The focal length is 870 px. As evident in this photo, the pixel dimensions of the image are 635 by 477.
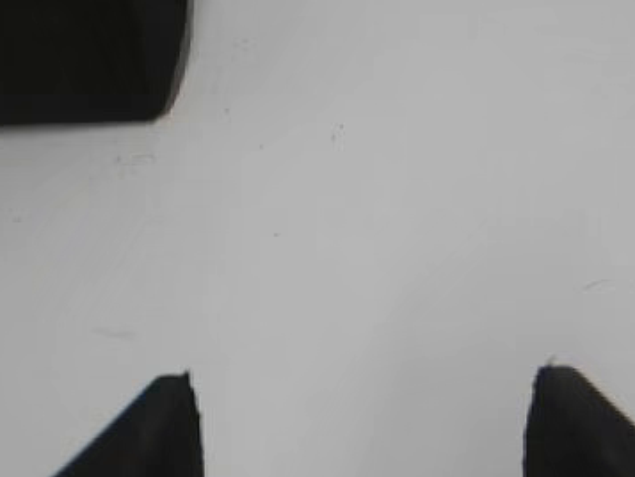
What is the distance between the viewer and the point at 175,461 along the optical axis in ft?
0.336

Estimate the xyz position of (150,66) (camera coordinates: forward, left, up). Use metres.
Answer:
(0.429, 0.080, 0.082)

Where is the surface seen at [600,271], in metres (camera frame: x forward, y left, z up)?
(0.394, -0.130, -0.015)

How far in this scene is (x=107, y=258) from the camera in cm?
40.7

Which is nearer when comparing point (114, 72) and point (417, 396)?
point (417, 396)

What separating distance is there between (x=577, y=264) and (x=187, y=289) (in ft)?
0.585

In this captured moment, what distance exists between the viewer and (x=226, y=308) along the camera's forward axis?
38.9 centimetres

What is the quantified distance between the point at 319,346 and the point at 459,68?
0.600ft

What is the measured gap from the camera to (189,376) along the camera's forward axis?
37.1 centimetres

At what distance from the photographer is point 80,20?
0.406 meters

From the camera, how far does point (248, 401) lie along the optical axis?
1.193 ft

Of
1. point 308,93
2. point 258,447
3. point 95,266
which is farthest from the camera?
point 308,93

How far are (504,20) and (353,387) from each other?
0.241m

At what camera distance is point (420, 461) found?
34.6 centimetres

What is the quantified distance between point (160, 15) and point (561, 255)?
225 mm

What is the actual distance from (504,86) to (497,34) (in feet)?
0.128

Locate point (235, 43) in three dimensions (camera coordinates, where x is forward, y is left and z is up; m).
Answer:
(0.485, 0.044, 0.106)

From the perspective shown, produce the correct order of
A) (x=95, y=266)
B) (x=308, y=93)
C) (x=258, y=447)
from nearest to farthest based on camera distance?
(x=258, y=447)
(x=95, y=266)
(x=308, y=93)

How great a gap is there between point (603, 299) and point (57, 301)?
0.797 ft

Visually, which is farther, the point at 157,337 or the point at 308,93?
the point at 308,93

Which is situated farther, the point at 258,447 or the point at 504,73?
the point at 504,73

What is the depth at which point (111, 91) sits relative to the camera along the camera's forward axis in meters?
0.434

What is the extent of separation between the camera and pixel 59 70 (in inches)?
16.73
